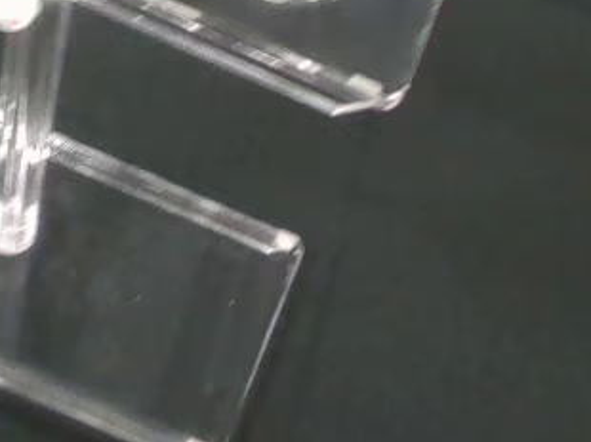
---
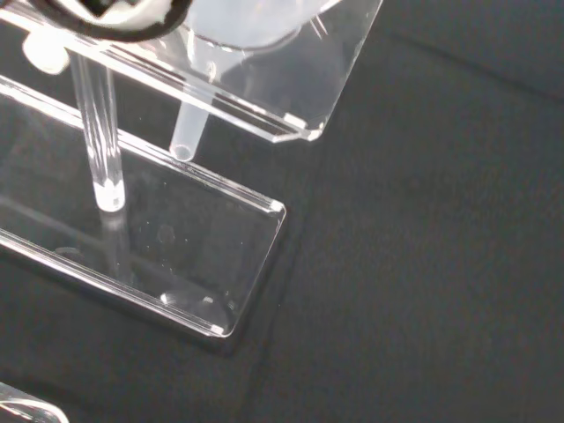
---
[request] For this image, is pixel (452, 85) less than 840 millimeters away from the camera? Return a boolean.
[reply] True
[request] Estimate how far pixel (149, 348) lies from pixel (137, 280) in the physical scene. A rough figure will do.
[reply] They're about 40 millimeters apart.
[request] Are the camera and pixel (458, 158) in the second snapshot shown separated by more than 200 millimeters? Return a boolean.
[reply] True
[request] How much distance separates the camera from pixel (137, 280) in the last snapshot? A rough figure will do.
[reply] Close to 310 millimeters.
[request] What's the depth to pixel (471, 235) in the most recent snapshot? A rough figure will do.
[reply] The camera is 379 millimeters from pixel (471, 235) in the most recent snapshot.
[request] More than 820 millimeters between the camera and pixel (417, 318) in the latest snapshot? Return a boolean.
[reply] False
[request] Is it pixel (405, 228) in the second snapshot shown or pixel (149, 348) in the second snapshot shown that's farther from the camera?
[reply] Pixel (405, 228) in the second snapshot shown is more distant.
